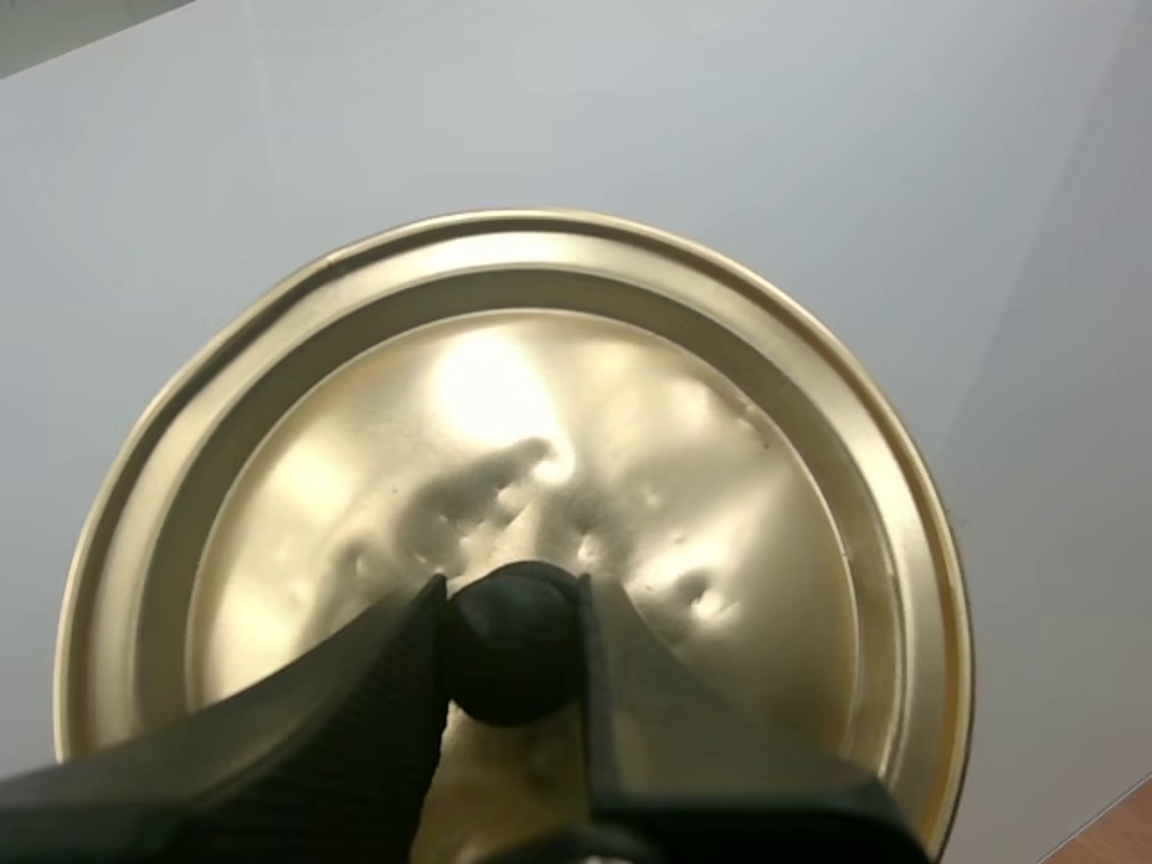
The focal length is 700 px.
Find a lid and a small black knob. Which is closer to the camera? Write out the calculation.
Lid: at (470, 395), depth ≈ 15.0 cm
Small black knob: at (513, 665), depth ≈ 11.5 cm
Comparison: 11.5 < 15.0
Closer: small black knob
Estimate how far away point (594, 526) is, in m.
0.146
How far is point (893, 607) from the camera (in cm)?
13.5
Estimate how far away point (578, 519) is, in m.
0.146
